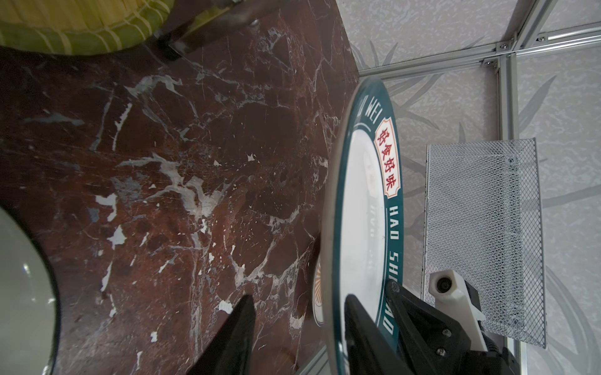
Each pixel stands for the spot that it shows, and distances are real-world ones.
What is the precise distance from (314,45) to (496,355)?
44.9 centimetres

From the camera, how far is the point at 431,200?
0.544 meters

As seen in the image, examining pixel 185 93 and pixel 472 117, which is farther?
pixel 472 117

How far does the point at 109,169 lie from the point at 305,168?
27.6 cm

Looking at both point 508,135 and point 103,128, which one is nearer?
point 103,128

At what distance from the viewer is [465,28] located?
515 millimetres

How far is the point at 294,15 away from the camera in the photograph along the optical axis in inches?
12.54

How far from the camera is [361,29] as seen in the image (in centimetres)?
55.9

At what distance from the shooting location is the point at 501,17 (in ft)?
1.567

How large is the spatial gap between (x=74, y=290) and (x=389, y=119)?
0.249m

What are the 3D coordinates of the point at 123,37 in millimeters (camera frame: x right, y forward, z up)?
(-100, 119, 79)

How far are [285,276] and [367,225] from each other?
7.36 inches

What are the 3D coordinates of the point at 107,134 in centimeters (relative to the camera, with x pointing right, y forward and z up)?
(-12.3, 13.4, 3.1)

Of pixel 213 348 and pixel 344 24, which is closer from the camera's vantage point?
pixel 213 348

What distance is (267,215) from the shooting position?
28.3cm

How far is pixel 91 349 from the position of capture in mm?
132

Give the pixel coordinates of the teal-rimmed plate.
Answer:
(361, 211)

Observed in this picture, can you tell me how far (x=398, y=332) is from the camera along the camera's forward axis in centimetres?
19.2
